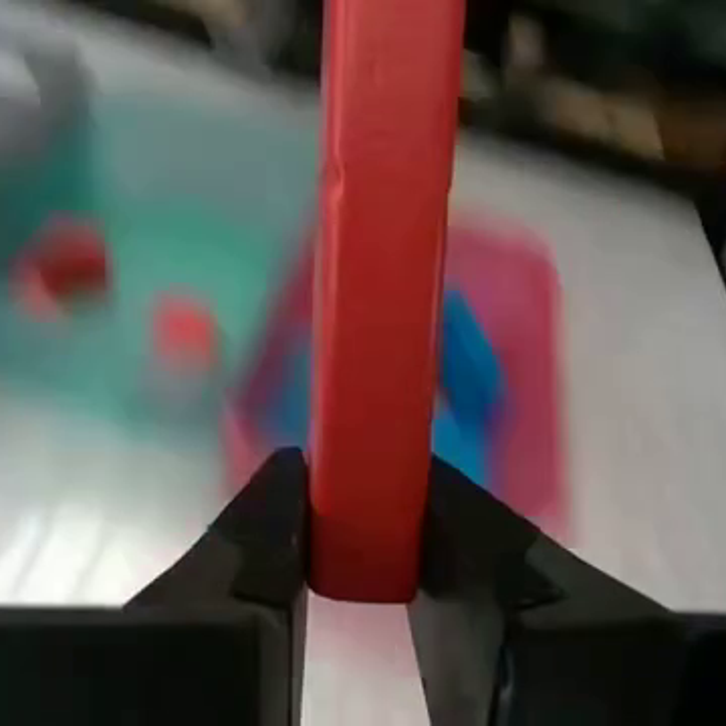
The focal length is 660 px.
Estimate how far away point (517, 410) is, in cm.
30.8
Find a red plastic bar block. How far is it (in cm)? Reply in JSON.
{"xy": [394, 41], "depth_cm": 7.3}
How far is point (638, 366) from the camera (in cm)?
39.8
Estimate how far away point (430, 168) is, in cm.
7.4
